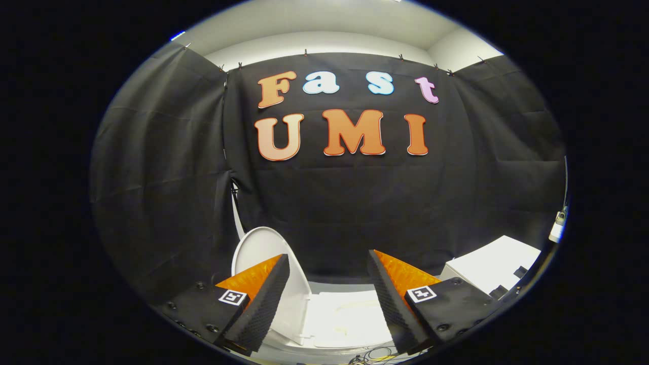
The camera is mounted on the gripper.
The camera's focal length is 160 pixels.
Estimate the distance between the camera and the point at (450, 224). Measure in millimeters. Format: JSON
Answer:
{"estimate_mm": 1092}
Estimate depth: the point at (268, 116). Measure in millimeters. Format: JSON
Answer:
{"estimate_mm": 986}
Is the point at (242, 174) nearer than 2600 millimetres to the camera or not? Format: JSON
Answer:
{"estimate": true}
